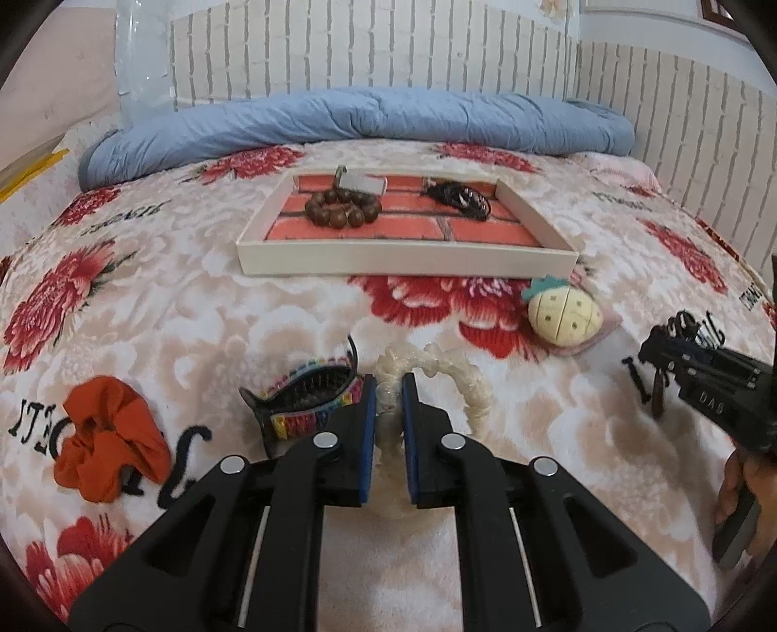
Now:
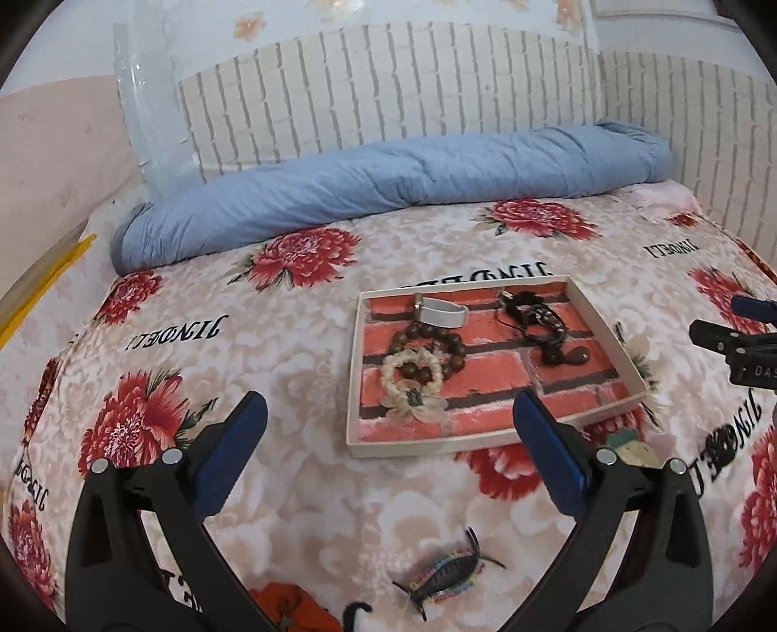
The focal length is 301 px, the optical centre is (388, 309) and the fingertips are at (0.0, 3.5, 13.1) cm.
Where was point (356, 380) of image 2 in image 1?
[266, 217]
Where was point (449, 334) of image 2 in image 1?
[365, 197]
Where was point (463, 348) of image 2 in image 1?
[377, 205]
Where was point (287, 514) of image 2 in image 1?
[161, 324]
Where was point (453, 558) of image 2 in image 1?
[320, 366]
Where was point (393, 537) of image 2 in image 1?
[259, 349]
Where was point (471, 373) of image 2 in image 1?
[383, 225]
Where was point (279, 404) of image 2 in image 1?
[192, 245]
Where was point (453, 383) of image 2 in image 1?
[362, 229]
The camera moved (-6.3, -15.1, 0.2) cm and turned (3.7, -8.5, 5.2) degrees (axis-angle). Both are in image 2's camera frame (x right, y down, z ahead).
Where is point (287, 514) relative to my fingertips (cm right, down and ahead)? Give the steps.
Same point in image 1: (161, 324)
Lens distortion: too large to triangulate
Estimated depth ≈ 22.5 cm
Right of the camera ≈ -9.6 cm
Down from the camera ≈ 19.4 cm
Offset = (right, down, depth) - fingertips = (-9.6, 19.4, 22.5) - (0.0, 3.5, 13.1) = (-9.6, 15.9, 9.4) cm
Is that point where the fingertips would close? no
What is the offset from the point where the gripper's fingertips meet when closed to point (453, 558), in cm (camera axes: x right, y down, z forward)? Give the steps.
Same point in image 1: (320, 366)
Lens distortion: too large to triangulate
Estimated depth ≈ 17.4 cm
Right of the camera ≈ 5.2 cm
Down from the camera ≈ 19.8 cm
Offset = (right, down, depth) - fingertips = (5.2, 19.8, 17.4) - (0.0, 3.5, 13.1) = (5.2, 16.3, 4.3) cm
Is that point where the fingertips would close? no
